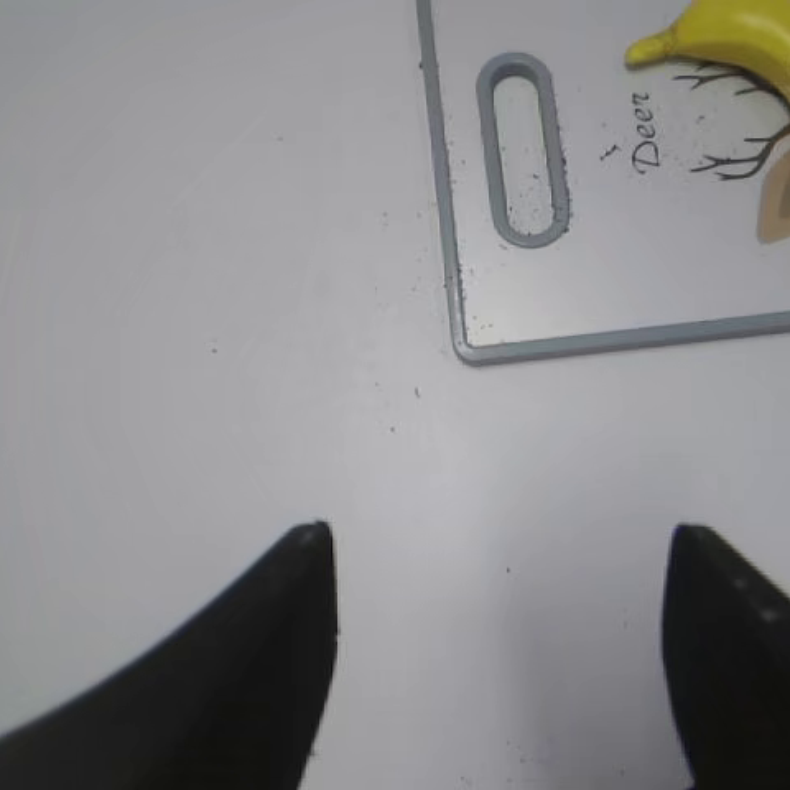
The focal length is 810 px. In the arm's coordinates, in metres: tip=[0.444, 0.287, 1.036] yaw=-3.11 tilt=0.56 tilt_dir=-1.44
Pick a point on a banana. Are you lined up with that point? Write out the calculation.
Banana: pixel (774, 40)
Where the gripper would land: (524, 550)
Error right in the image ≈ 0.121 m
Error up in the image ≈ 0.243 m
Image right, in the arm's axes = (cos(yaw), sin(yaw)) = (cos(-3.11), sin(-3.11)) = (-1.000, -0.032)
Image up, in the arm's axes = (-sin(yaw), cos(yaw)) = (0.032, -1.000)
Move = error right · image right + error up · image up = 0.121 · (-1.000, -0.032) + 0.243 · (0.032, -1.000) = (-0.113, -0.247) m
New position = tip + move = (0.444, 0.287) + (-0.113, -0.247) = (0.331, 0.040) m
Length of the move = √((-0.113)² + (-0.247)²) = 0.272 m
Lined up (within 0.02 m)? 0.272 ≥ 0.02, so no
